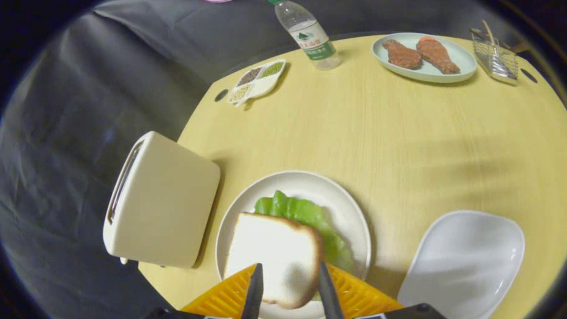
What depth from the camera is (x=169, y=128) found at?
0.805m

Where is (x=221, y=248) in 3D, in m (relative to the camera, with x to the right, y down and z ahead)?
(-0.084, 0.131, 0.234)

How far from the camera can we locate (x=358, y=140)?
26.4cm

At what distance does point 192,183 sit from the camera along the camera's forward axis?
0.992ft

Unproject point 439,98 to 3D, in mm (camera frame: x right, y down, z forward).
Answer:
(230, -119, 227)

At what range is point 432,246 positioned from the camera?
0.145 meters

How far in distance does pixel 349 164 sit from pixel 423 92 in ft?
0.619

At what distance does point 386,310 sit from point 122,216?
0.300 m

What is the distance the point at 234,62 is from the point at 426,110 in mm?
723

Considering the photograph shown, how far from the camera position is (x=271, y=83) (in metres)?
0.437

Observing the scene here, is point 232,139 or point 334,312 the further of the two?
point 232,139

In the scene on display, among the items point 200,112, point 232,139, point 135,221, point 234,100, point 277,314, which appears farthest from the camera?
point 200,112

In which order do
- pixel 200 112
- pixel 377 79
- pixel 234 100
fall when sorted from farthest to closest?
pixel 200 112, pixel 234 100, pixel 377 79

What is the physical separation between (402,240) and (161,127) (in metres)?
0.944

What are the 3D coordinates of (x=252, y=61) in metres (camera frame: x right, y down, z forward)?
(-0.122, -0.443, 0.700)

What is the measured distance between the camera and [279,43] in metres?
0.605

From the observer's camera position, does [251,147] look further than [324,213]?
Yes

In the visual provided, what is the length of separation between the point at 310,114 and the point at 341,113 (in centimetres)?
5.7

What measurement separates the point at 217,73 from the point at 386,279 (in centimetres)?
92.6

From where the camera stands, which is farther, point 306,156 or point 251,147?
point 251,147

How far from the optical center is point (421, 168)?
7.81 inches

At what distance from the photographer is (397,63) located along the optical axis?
11.11 inches

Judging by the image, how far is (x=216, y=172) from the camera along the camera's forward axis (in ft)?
1.139
